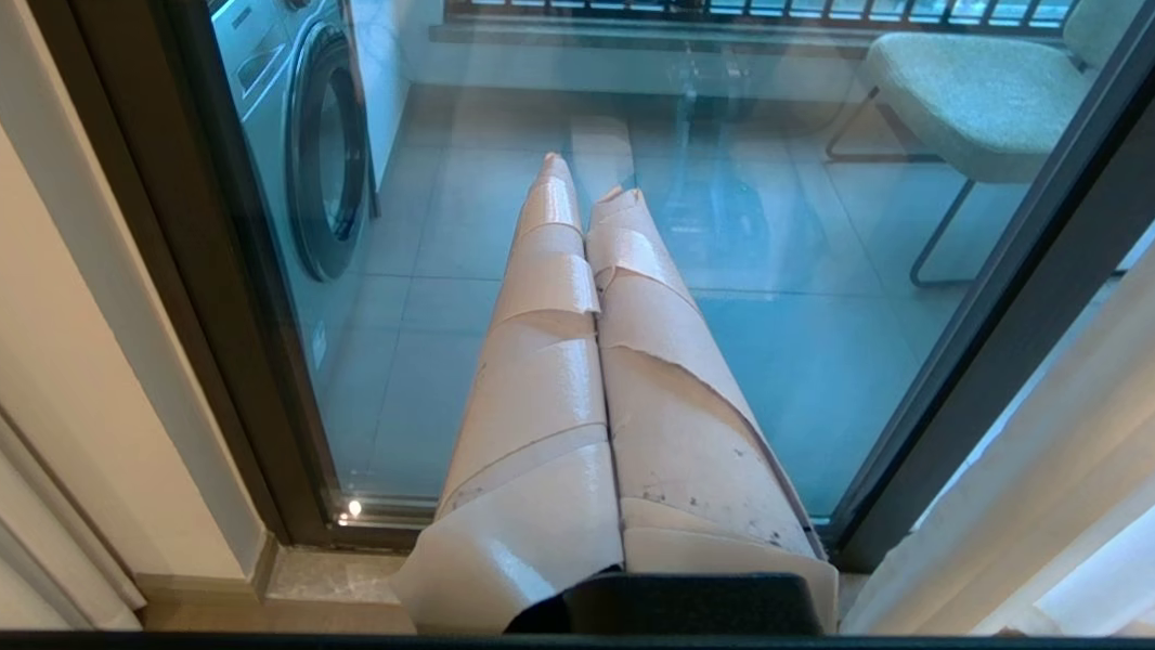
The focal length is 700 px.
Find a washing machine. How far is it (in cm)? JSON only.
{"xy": [277, 23], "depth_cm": 59.5}
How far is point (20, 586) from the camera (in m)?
0.719
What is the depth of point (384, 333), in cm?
87.3
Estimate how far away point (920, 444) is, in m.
0.932
